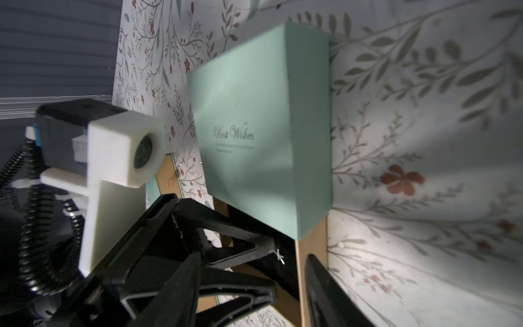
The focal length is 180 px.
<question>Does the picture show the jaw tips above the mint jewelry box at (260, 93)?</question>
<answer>no</answer>
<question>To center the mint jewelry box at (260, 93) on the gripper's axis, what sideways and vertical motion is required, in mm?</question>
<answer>right: 2 / up: 75</answer>
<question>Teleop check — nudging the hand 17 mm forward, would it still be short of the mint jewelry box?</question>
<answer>yes</answer>
